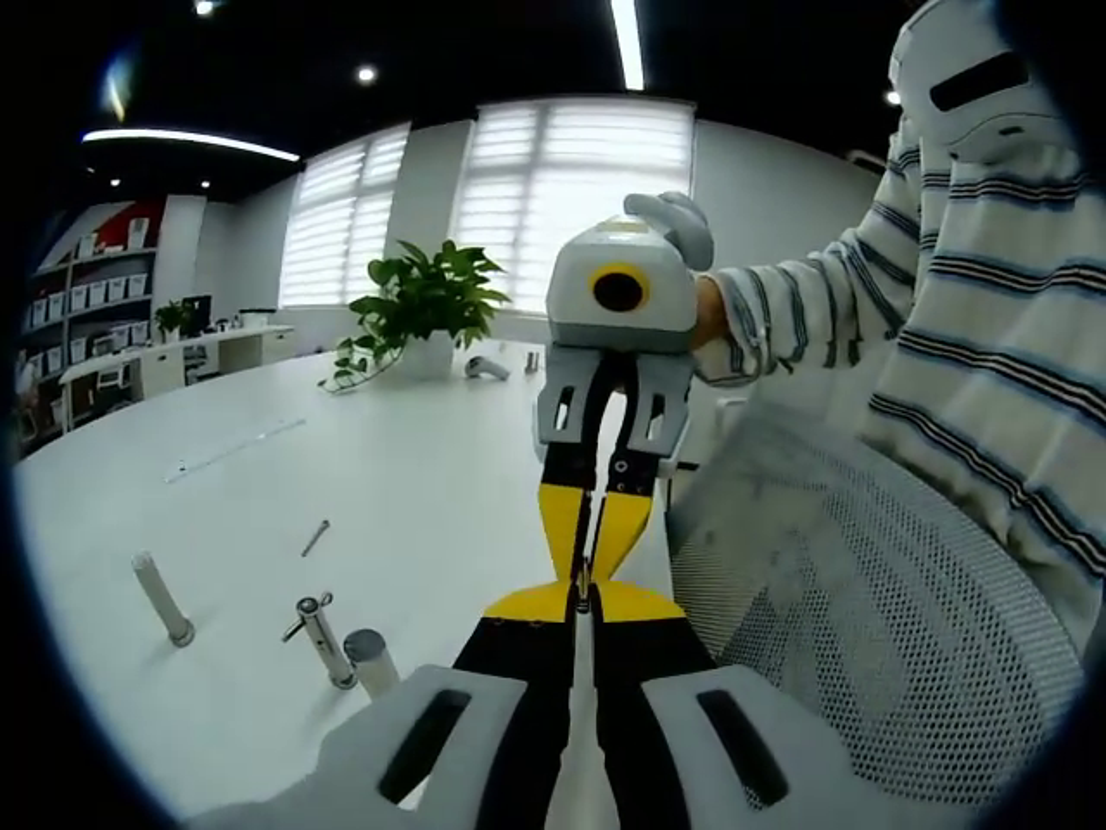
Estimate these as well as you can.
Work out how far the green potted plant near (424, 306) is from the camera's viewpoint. 786 mm
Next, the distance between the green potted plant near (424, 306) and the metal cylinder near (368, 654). 819 mm
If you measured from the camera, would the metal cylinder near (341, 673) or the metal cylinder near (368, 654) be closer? The metal cylinder near (368, 654)
